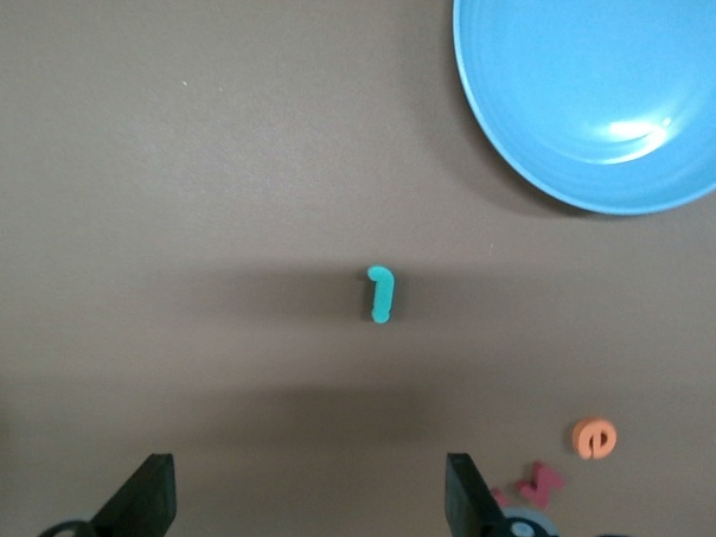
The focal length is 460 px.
tcp to the blue plate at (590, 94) along the approach axis, how far
Options: 65 mm | 113 mm
113 mm
Where is the blue plate left-right relative to the gripper fingers, and how far?
Options: left by 154 mm | right by 154 mm
right by 154 mm
